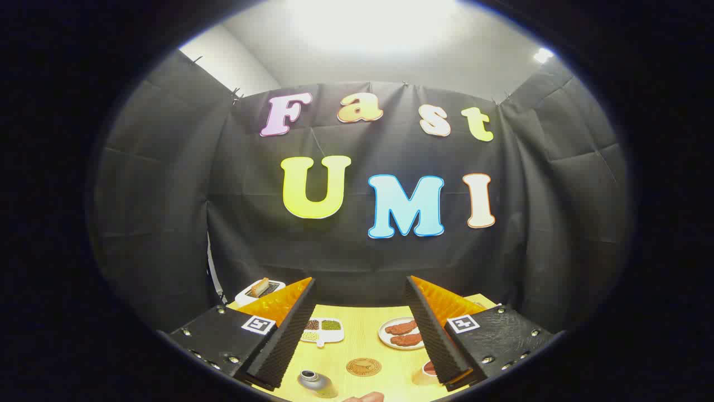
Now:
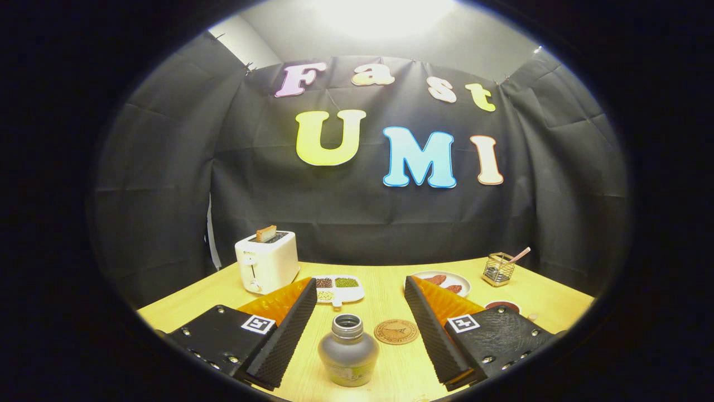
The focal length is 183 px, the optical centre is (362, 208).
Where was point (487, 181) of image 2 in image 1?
[477, 224]
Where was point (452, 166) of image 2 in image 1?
[440, 213]
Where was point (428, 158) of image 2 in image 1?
[415, 207]
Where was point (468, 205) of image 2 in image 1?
[455, 250]
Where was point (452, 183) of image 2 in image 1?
[439, 230]
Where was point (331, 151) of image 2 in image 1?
[317, 204]
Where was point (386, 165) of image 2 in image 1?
[372, 217]
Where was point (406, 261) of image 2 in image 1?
[390, 304]
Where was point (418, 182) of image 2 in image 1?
[404, 232]
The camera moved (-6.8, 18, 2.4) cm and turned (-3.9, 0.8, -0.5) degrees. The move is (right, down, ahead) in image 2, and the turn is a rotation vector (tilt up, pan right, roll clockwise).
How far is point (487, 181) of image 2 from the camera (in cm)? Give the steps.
Match in image 1: (477, 224)
Lens distortion: too large to triangulate
Depth ≈ 72.1 cm
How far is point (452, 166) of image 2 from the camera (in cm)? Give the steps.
Match in image 1: (440, 213)
Lens distortion: too large to triangulate
Depth ≈ 70.7 cm
